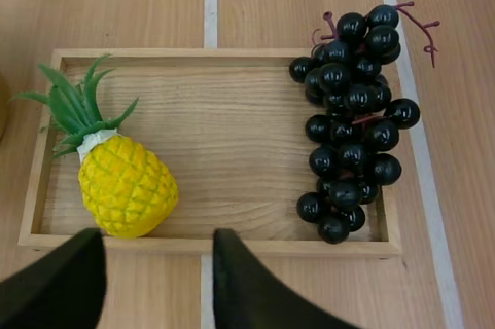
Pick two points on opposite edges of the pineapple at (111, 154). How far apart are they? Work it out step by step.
Physical size ≈ 11.9 cm
Edge pixels: (64, 76), (156, 226)
Size in pixels = sqrt((156 - 64)^2 + (226 - 76)^2) = 176 px
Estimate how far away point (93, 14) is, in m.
0.37
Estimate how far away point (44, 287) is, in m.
0.08
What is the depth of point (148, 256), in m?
0.29
